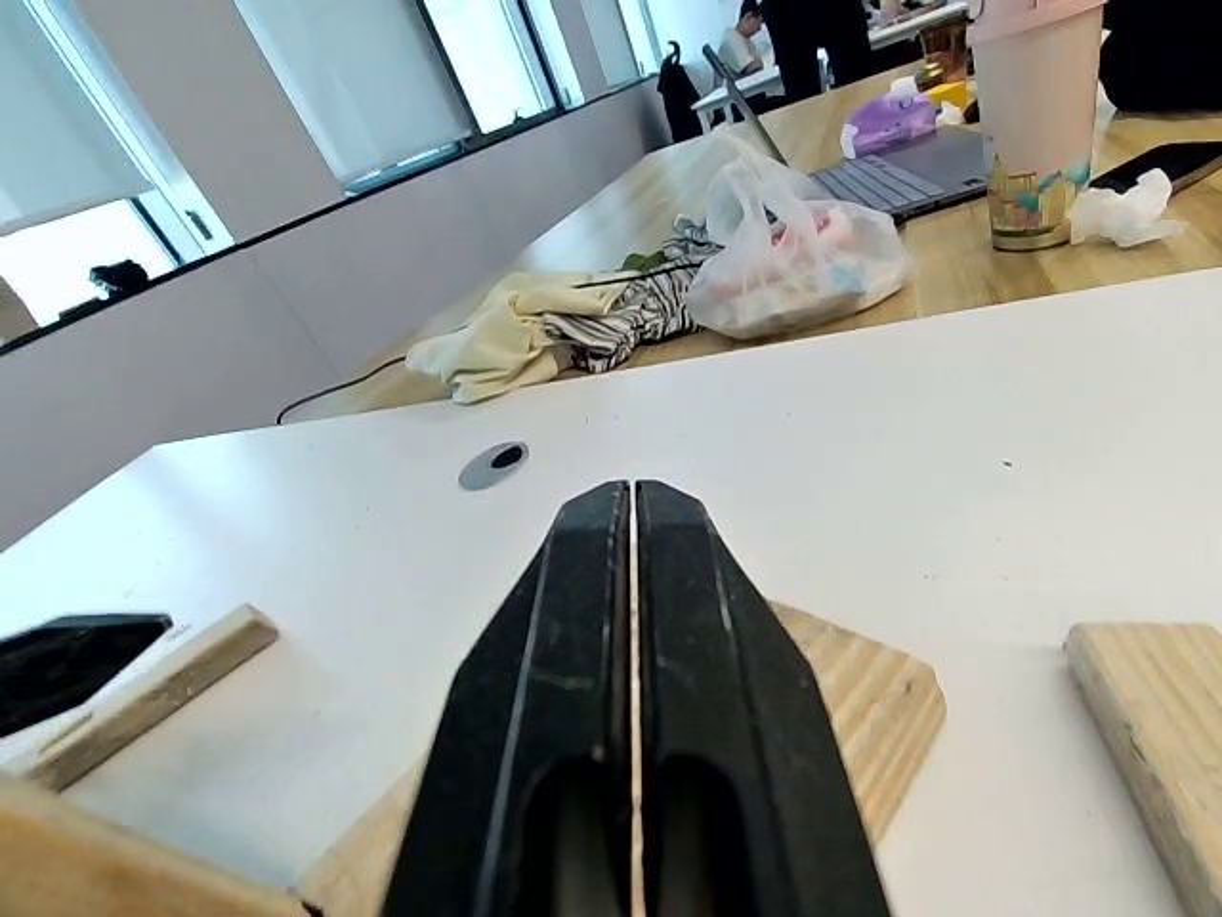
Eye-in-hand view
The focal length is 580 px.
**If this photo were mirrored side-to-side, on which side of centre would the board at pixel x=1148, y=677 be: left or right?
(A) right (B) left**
(B) left

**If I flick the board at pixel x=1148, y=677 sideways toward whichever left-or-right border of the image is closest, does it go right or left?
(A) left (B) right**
(B) right

